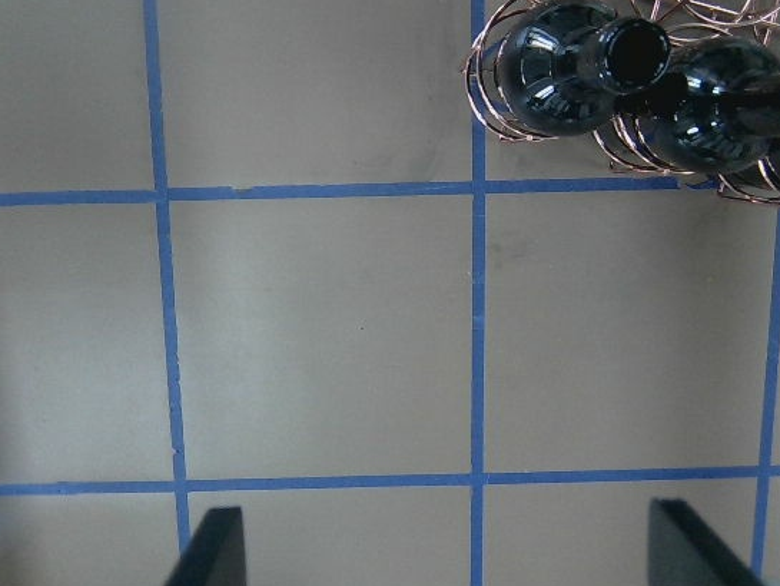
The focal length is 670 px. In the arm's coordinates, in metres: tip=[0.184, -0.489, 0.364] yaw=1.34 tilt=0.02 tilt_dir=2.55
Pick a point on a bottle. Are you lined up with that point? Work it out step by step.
Bottle: pixel (724, 99)
Spot straight below the gripper: (405, 302)
Error right in the picture ≈ 0.153 m
Error up in the picture ≈ 0.123 m
Picture right, in the arm's axes = (cos(yaw), sin(yaw)) = (cos(1.34), sin(1.34)) = (0.229, 0.973)
Picture up, in the arm's axes = (-sin(yaw), cos(yaw)) = (-0.973, 0.229)
Move = error right * picture right + error up * picture up = 0.153 * (0.229, 0.973) + 0.123 * (-0.973, 0.229) = (-0.085, 0.177) m
Goal = tip + move = (0.184, -0.489) + (-0.085, 0.177) = (0.099, -0.312) m
Distance to move = sqrt((-0.085)^2 + 0.177^2) = 0.196 m
Lined up (within 0.02 m)? 0.196 >= 0.02, so no
